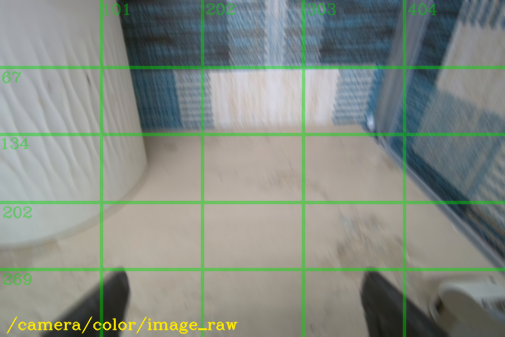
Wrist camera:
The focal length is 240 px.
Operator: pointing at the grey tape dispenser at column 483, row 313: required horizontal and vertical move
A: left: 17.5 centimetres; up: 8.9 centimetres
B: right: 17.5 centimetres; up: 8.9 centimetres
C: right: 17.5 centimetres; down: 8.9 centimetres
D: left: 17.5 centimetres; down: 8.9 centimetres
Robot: C
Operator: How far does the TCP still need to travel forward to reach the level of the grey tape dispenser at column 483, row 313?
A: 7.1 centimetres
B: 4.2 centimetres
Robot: B
